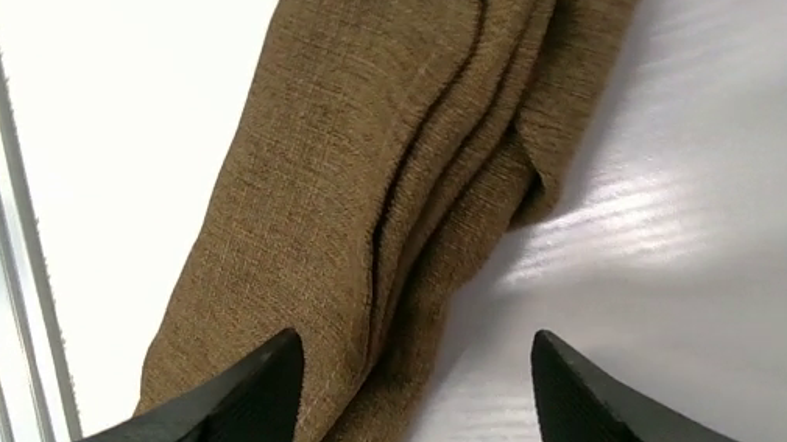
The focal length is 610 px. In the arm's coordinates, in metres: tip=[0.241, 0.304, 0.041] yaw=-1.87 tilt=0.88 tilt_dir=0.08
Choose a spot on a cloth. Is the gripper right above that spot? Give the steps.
Cloth: at (416, 112)
Spot straight below the gripper: (444, 332)
Gap right in the picture ≈ 0.001 m
Gap up in the picture ≈ 0.056 m
Picture right, in the arm's axes = (cos(yaw), sin(yaw)) = (cos(-1.87), sin(-1.87)) = (-0.295, -0.956)
Picture up, in the arm's axes = (-sin(yaw), cos(yaw)) = (0.956, -0.295)
Move = gap right × picture right + gap up × picture up = 0.001 × (-0.295, -0.956) + 0.056 × (0.956, -0.295) = (0.053, -0.017) m
Goal = tip + move = (0.241, 0.304) + (0.053, -0.017) = (0.294, 0.287) m
Length of the move = √(0.053² + (-0.017)²) = 0.056 m
Lined up (within 0.02 m)? 0.056 ≥ 0.02, so no
